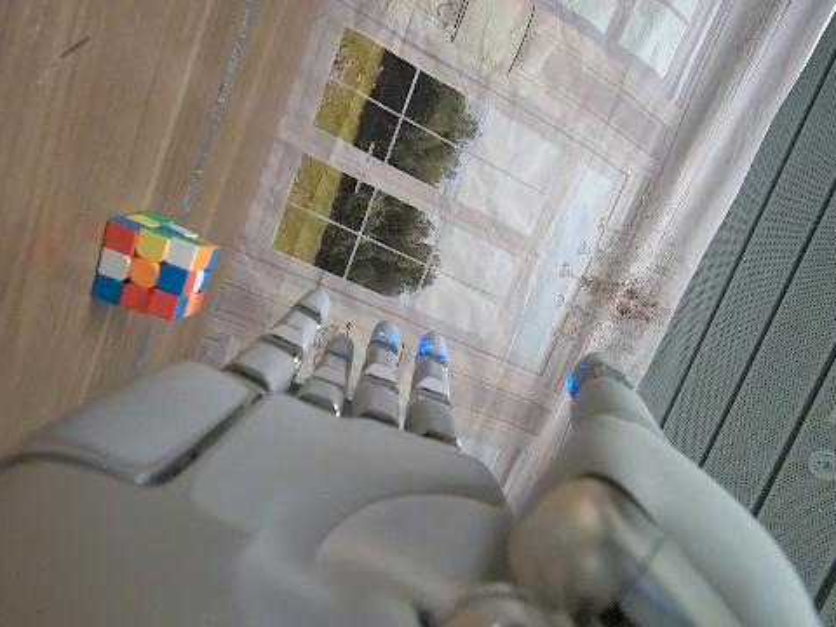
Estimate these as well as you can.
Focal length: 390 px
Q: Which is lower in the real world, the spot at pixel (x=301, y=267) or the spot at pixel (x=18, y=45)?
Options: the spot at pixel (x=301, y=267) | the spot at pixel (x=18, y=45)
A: the spot at pixel (x=18, y=45)
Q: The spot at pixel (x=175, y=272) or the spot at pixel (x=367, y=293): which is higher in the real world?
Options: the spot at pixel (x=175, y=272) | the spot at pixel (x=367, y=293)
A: the spot at pixel (x=367, y=293)
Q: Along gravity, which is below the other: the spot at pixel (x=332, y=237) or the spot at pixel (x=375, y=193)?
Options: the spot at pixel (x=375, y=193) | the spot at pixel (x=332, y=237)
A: the spot at pixel (x=332, y=237)
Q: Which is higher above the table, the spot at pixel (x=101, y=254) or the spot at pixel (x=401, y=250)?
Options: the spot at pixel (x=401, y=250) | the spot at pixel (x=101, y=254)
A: the spot at pixel (x=401, y=250)
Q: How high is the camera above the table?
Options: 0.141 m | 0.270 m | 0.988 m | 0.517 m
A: 0.141 m
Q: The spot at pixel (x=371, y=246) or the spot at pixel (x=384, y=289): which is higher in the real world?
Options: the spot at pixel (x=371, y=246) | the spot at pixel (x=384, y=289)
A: the spot at pixel (x=384, y=289)
